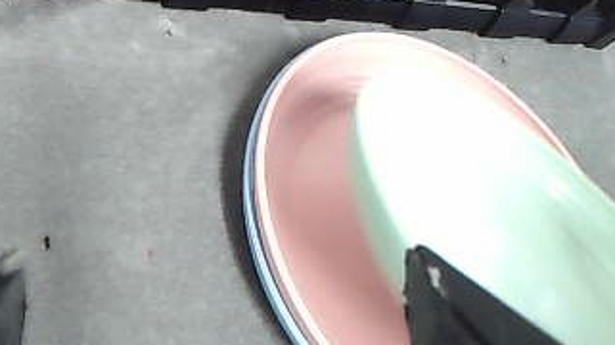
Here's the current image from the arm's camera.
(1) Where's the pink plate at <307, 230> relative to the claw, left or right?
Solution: Right.
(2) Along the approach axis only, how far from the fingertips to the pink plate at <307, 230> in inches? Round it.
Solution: About 9 in.
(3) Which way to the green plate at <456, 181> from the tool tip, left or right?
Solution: Right.
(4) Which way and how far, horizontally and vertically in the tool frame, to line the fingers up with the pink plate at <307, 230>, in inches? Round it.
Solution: 2 in right and 5 in down.
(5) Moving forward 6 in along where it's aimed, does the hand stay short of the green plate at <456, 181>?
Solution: Yes.
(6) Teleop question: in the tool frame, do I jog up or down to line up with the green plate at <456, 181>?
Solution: Down.
